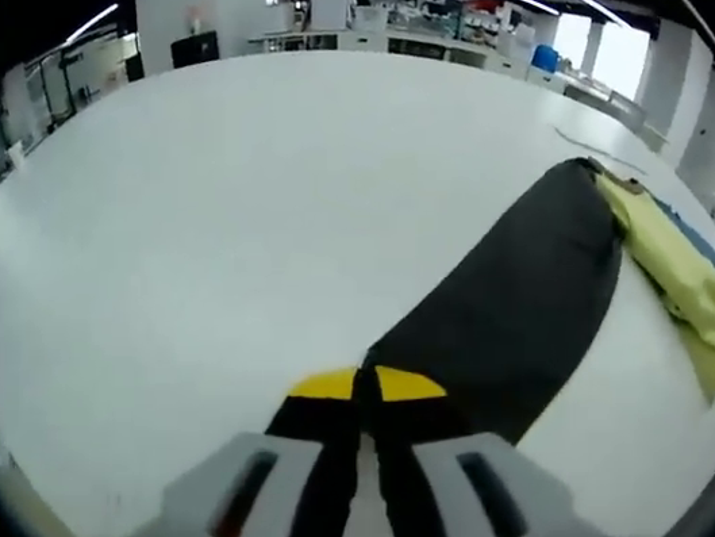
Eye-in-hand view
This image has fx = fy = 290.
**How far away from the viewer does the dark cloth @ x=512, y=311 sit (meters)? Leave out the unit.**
0.145

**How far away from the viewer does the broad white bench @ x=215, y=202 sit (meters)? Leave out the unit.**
0.212

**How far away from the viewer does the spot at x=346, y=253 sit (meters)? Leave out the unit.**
0.181

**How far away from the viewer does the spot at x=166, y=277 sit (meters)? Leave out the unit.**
0.161

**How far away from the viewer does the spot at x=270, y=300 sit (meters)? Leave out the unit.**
0.156

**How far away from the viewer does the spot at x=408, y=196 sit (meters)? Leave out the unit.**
0.222

